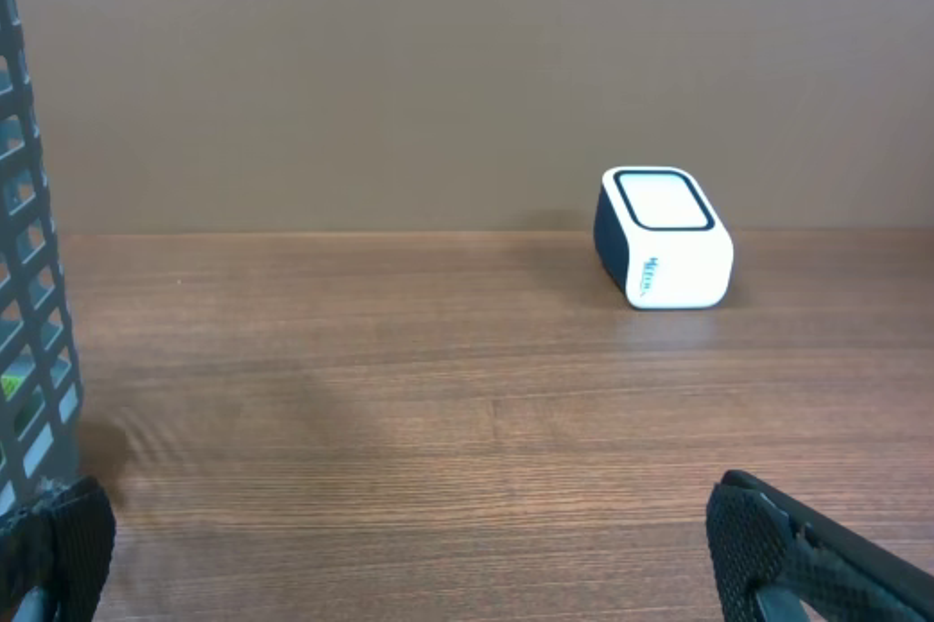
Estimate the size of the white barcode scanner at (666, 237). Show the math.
Real span ~ 11.4 cm
Opposite edges: (594, 237), (728, 237)
Apparent span = 728 - 594 = 134 px
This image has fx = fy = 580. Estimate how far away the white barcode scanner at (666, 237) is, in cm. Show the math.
Depth = focal length * real span / apparent span = 580 * 11.4 / 134 = 49.3 cm
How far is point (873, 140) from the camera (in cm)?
61.0
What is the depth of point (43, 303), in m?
0.27
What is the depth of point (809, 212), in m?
0.65
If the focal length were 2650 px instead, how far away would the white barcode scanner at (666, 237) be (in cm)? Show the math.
Depth = focal length * real span / apparent span = 2650 * 11.4 / 134 = 225.4 cm
